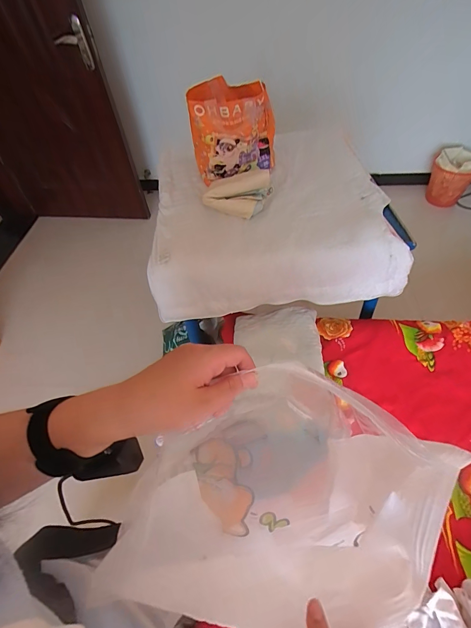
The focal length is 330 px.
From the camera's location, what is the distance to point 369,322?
1.081m

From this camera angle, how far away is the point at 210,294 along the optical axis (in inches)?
35.83

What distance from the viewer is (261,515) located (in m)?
0.669

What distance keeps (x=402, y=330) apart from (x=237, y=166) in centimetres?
73.8

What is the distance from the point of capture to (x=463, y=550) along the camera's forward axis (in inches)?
27.68

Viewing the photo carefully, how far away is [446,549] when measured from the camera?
0.683m

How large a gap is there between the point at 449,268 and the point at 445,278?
2.55 inches

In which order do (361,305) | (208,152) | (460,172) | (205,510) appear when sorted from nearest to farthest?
1. (205,510)
2. (208,152)
3. (361,305)
4. (460,172)

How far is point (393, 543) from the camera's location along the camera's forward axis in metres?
0.361

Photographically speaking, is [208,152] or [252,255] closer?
[252,255]

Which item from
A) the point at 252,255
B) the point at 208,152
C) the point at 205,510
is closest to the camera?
the point at 205,510

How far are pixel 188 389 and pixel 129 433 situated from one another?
0.059 m

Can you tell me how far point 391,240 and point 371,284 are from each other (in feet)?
0.411

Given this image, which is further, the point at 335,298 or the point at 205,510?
the point at 335,298

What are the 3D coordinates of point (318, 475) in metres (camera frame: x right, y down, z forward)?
(0.177, 0.344, 0.692)

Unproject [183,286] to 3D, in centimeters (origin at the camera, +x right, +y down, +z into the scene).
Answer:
(-14.2, -7.5, 89.9)

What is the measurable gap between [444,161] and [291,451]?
1932 mm

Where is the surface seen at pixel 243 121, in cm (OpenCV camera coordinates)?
(2.2, -55.1, 93.1)

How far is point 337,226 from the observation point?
915 mm

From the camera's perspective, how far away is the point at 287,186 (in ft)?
3.555

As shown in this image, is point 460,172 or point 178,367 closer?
point 178,367

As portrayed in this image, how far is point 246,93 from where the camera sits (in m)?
0.956

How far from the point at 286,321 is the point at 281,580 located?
741 millimetres
